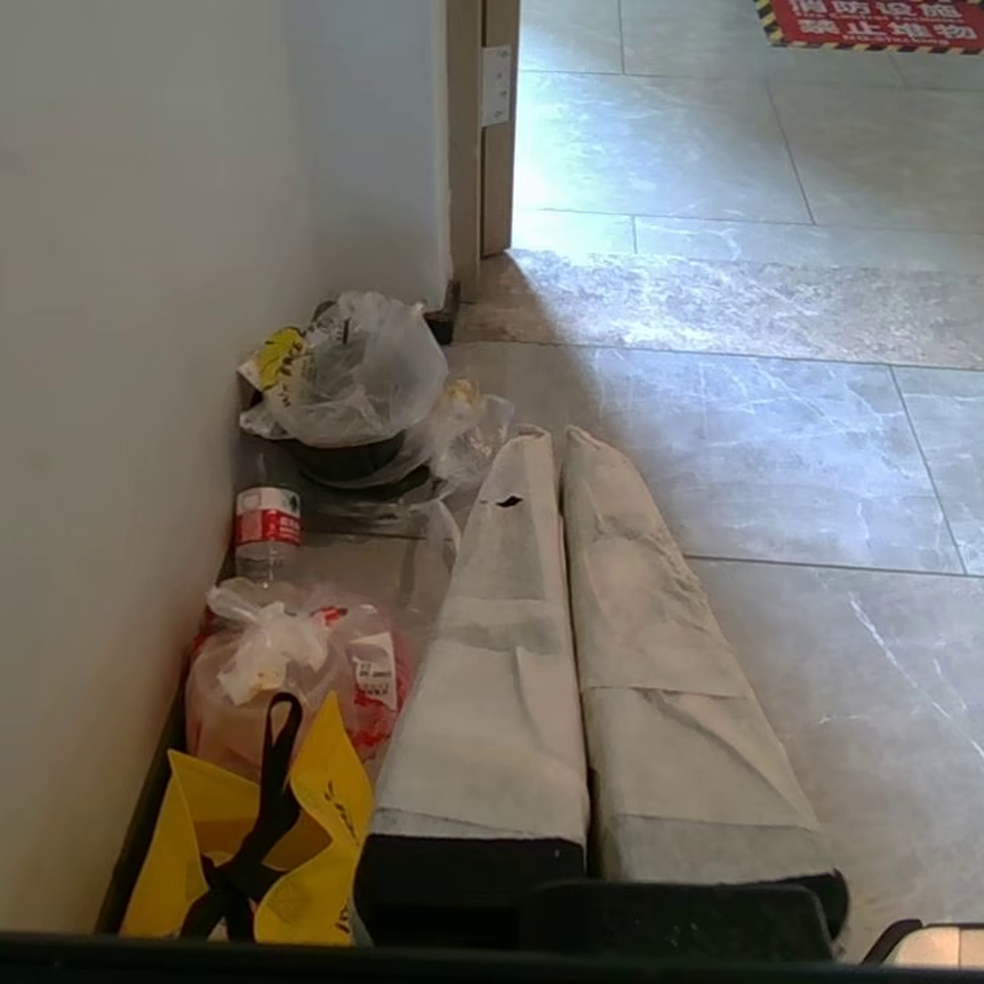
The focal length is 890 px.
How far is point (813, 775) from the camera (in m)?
0.812
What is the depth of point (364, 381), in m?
0.898
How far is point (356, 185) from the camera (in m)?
1.114
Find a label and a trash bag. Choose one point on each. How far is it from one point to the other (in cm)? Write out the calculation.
Label: at (267, 507), depth ≈ 91.5 cm
Trash bag: at (345, 373), depth ≈ 91.2 cm
Offset across the image ≈ 15.9 cm
Depth offset = 91.5 − 91.2 = 0.3 cm
Straight-line distance = √(offset across the image² + depth offset²) = √(15.9² + 0.3²) = 15.9 cm
